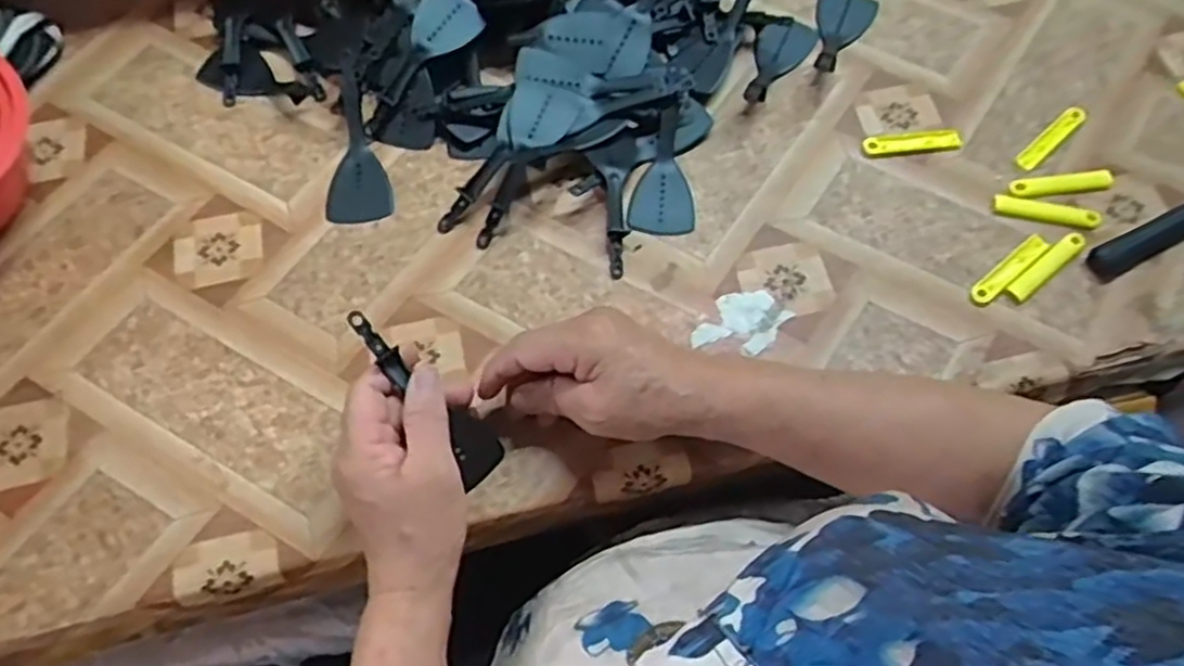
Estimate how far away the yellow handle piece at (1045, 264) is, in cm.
54.2
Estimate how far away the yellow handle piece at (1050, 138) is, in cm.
58.5
